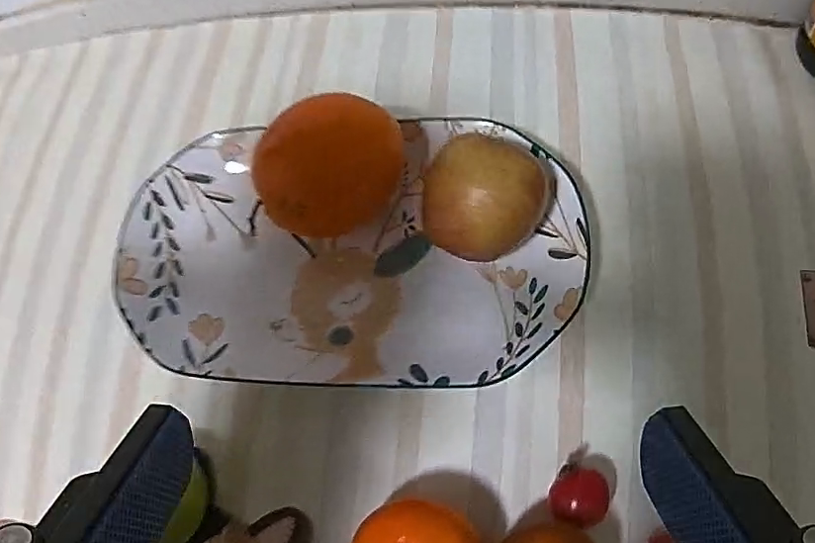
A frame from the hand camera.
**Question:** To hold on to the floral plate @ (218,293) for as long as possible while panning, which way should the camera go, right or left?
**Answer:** Left.

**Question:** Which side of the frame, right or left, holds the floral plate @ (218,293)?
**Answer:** Left.

